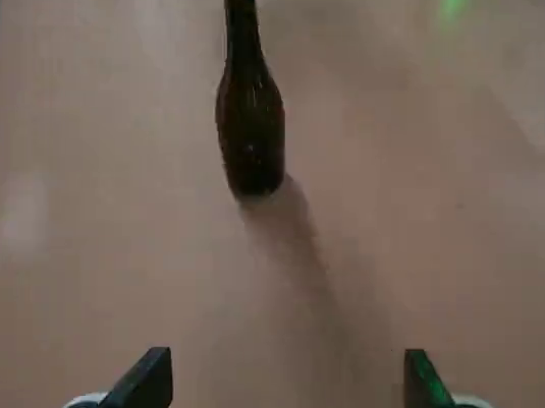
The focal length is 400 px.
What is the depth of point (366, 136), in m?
0.645
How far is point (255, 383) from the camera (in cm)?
44.3
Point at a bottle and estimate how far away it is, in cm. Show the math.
Position in the image: (250, 113)
Opposite edges: (219, 88), (275, 84)
Apparent size = √((275 − 219)² + (88 − 84)²) = 56 px
True size ≈ 6.4 cm
Depth = focal length × true size ÷ apparent size = 400 × 6.4 ÷ 56 = 45.7 cm
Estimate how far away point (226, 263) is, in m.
0.516
